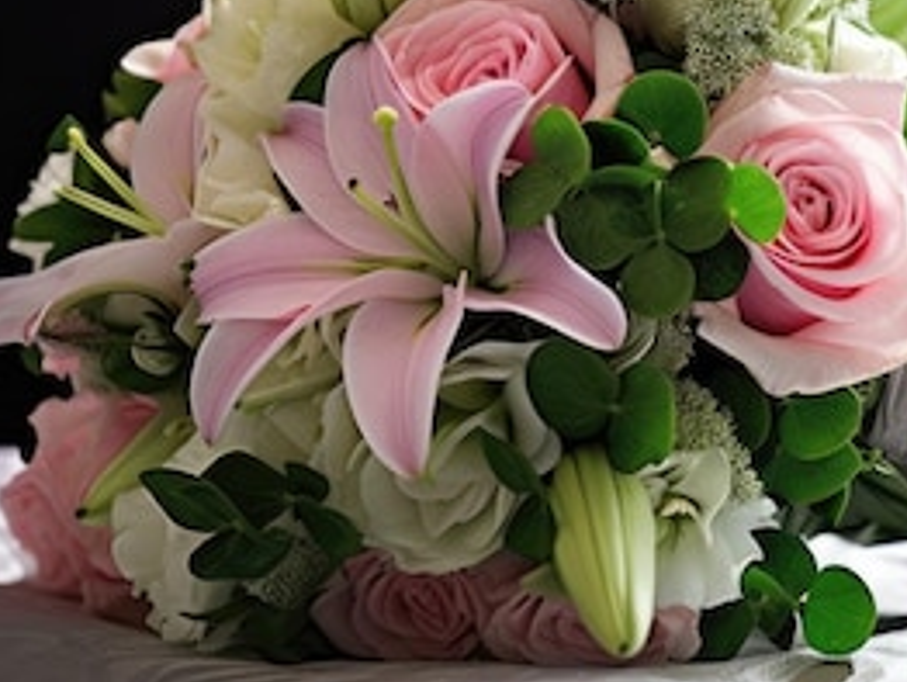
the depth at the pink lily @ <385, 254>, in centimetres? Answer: Roughly 115.9 centimetres.
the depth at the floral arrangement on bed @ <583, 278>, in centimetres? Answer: Roughly 113.6 centimetres.
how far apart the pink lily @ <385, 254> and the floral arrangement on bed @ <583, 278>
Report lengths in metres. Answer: ~0.060 metres
